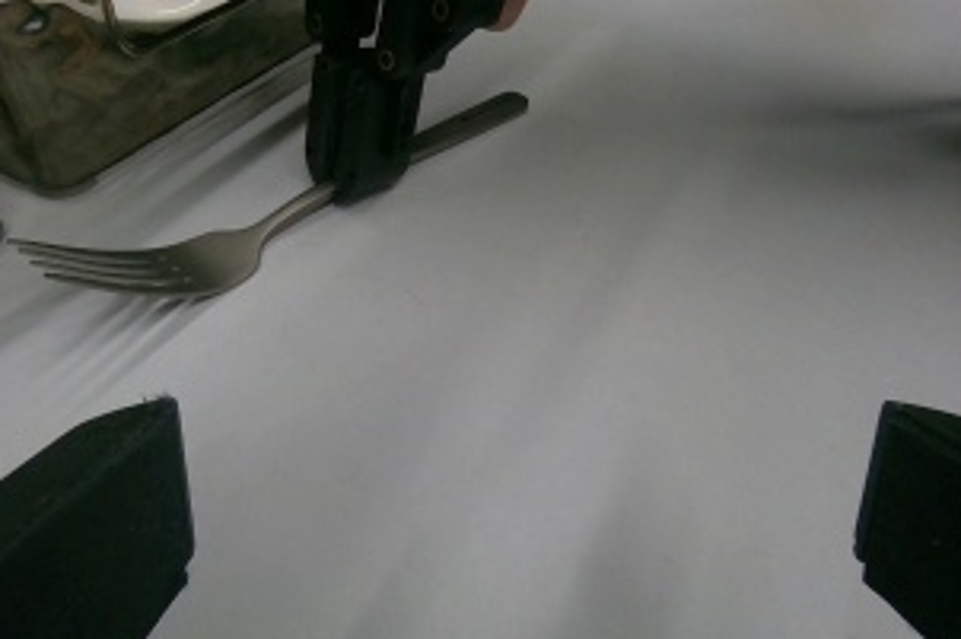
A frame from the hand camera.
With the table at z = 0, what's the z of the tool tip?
4.6 cm
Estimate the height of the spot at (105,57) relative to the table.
3.4 cm
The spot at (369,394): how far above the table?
0.0 cm
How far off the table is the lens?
13.5 cm
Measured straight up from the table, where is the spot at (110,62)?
3.2 cm
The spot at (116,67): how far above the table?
3.0 cm
